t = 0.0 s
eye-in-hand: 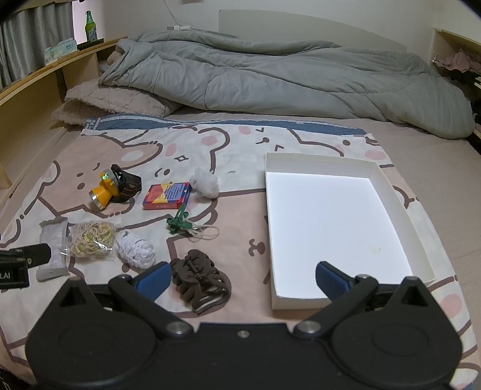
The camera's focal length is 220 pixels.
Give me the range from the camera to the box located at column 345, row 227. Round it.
39cm
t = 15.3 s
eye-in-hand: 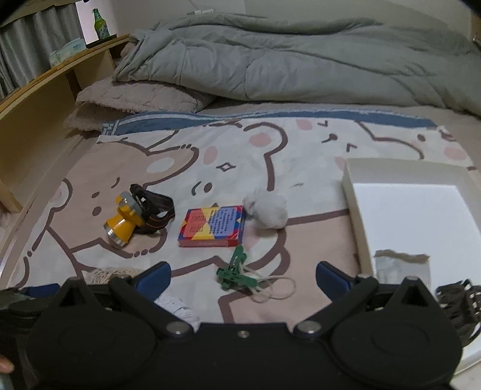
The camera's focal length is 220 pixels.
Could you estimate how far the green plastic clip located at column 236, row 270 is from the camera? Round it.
26cm
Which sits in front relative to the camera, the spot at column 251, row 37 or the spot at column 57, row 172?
The spot at column 57, row 172
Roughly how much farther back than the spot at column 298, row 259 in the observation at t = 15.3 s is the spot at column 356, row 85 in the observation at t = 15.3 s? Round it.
26cm
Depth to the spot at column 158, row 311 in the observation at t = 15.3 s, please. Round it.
6cm
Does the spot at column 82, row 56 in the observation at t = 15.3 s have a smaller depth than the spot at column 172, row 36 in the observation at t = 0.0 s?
Yep
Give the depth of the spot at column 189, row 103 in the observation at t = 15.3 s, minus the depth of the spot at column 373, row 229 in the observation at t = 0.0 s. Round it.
21cm
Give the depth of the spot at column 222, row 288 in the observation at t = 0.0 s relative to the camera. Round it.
29cm
